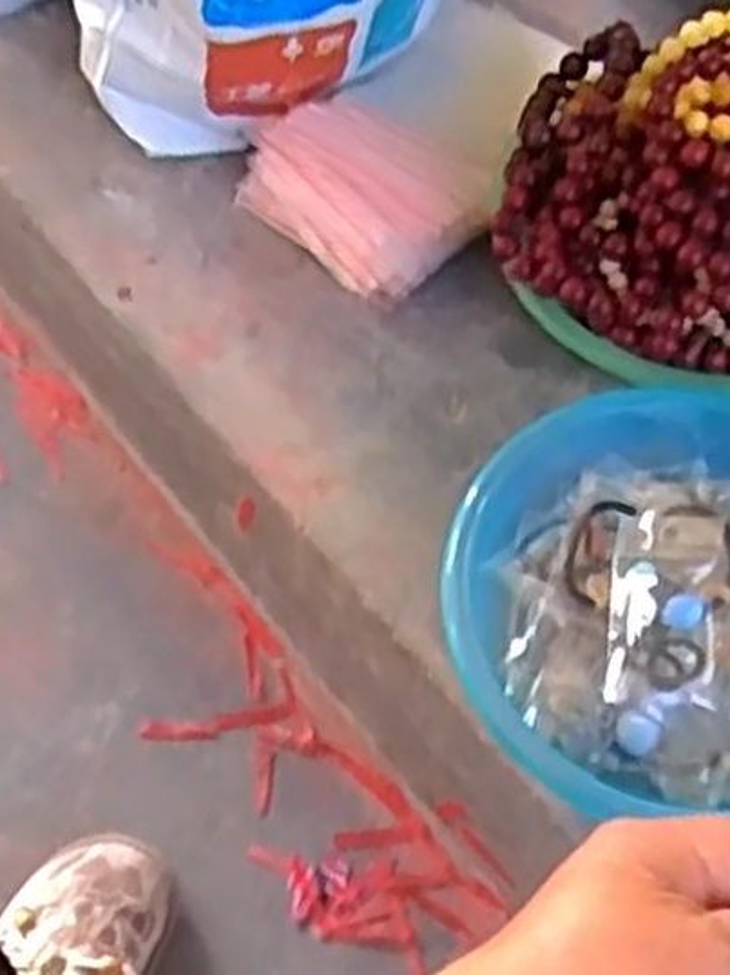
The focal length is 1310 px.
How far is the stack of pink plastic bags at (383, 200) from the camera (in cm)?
76.8
